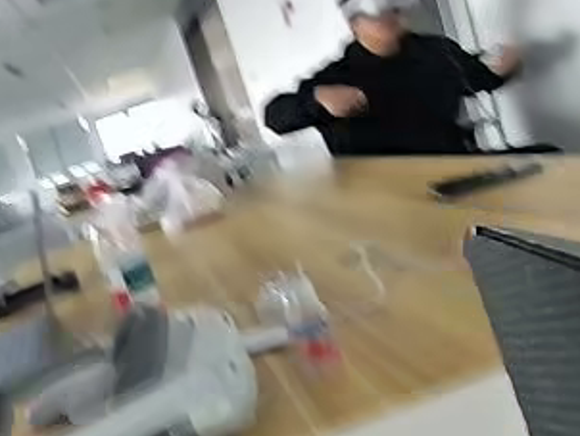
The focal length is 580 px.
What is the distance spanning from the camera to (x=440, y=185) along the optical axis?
1.03 m

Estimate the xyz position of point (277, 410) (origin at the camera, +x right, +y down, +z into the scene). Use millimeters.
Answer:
(-11, 153, 468)

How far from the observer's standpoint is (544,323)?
75 mm

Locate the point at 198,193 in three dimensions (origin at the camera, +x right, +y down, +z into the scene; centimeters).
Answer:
(-23.4, -6.4, 146.5)

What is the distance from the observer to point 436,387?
44.4cm

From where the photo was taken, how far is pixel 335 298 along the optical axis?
67.4cm

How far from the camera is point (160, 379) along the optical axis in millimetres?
407

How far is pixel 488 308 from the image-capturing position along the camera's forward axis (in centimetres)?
9.0

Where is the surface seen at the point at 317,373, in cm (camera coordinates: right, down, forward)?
(2.2, 13.4, 51.1)

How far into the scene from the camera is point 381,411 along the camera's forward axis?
430mm

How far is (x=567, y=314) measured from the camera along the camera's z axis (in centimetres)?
7.0

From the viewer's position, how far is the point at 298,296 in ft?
1.72
